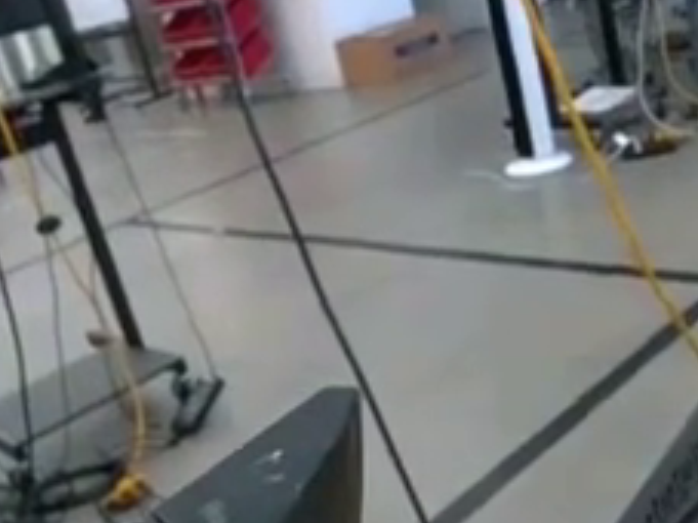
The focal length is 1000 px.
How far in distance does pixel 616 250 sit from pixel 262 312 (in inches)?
47.86

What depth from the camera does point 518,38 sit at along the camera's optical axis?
4.10m

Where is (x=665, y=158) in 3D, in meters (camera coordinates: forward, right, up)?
(3.920, 1.278, 0.415)

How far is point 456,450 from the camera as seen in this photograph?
2305mm

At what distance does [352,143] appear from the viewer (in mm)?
5352

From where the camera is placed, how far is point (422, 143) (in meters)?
5.08

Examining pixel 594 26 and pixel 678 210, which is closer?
pixel 678 210

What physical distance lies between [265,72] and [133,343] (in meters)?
3.88

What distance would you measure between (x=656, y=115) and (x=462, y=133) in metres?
1.06

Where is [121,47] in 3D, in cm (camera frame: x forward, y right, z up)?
(620.1, -135.9, 129.0)

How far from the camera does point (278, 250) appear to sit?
4067mm

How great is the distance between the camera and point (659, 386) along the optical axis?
232.8 cm

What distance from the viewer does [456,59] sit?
21.012 ft

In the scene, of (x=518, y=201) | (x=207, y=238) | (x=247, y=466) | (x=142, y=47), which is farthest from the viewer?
(x=142, y=47)

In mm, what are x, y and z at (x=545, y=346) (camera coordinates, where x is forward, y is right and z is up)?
(2673, 537, -230)

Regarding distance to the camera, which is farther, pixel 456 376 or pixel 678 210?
pixel 678 210

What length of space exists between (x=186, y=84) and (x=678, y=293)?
4107mm

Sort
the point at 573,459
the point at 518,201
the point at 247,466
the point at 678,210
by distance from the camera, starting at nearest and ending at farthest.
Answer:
the point at 247,466, the point at 573,459, the point at 678,210, the point at 518,201

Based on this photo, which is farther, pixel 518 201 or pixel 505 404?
pixel 518 201

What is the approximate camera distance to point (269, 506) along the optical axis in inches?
3.03

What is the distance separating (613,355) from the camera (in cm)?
253.6

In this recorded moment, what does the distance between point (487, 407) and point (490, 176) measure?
1998 millimetres

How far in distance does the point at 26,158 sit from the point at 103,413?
0.72 meters
